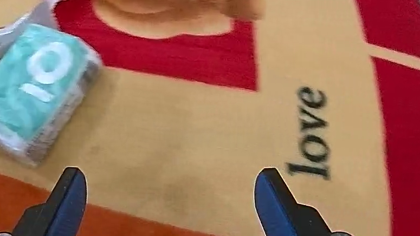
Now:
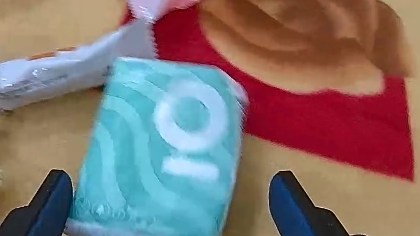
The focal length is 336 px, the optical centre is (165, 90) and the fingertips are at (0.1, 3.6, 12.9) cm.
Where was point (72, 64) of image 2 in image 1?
[1, 36]
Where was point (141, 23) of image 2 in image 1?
[47, 6]
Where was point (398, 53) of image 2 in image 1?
[250, 3]
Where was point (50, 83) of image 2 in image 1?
out of view
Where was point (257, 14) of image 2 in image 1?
out of view
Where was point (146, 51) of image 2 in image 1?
[48, 22]
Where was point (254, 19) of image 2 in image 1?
out of view
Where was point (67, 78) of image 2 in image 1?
out of view
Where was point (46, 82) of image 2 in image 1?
out of view
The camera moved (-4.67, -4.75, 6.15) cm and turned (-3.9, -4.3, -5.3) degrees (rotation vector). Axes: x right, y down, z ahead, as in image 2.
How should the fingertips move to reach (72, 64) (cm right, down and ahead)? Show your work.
Same point in image 1: (1, 36)
Lens distortion: too large to triangulate
Depth by eye ≈ 13.6 cm
Right of the camera = (x − centre x) × depth ÷ focal length = (72 − 165) × 13.6 ÷ 336 = -3.8 cm
Down from the camera = (y − centre y) × depth ÷ focal length = (64 − 90) × 13.6 ÷ 336 = -1.1 cm
Offset = (right, down, depth) − fingertips = (-3.8, -1.1, 13.6) − (0.1, 3.6, 12.9) = (-3.9, -4.7, 0.7) cm
Between the fingers? no
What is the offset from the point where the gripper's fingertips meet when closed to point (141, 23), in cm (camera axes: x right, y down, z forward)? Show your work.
Same point in image 1: (47, 6)
Lens distortion: too large to triangulate
Depth by eye ≈ 14.1 cm
Right of the camera = (x − centre x) × depth ÷ focal length = (141 − 165) × 14.1 ÷ 336 = -1.0 cm
Down from the camera = (y − centre y) × depth ÷ focal length = (23 − 90) × 14.1 ÷ 336 = -2.8 cm
Offset = (right, down, depth) − fingertips = (-1.0, -2.8, 14.1) − (0.1, 3.6, 12.9) = (-1.1, -6.4, 1.2) cm
Between the fingers? no
